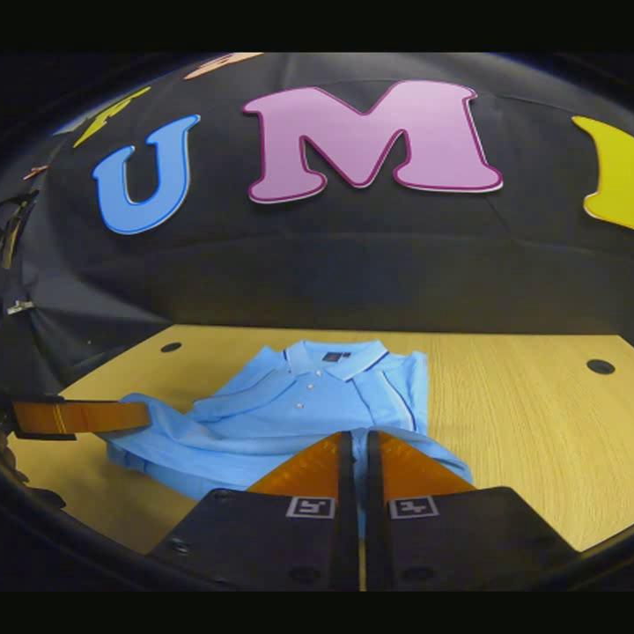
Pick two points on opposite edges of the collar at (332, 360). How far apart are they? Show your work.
Real span ≈ 15.4 cm
Edge pixels: (287, 361), (378, 360)
Span in the image = √((378 - 287)² + (361 - 360)²) = 91 px
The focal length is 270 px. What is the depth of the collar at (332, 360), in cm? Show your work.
Depth = focal length × real span / span in the image = 270 × 15.4 / 91 = 45.7 cm
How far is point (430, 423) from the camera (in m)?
0.300
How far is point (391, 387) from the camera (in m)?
0.367
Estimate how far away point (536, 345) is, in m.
0.441
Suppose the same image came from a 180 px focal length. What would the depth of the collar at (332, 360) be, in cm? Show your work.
Depth = focal length × real span / span in the image = 180 × 15.4 / 91 = 30.5 cm
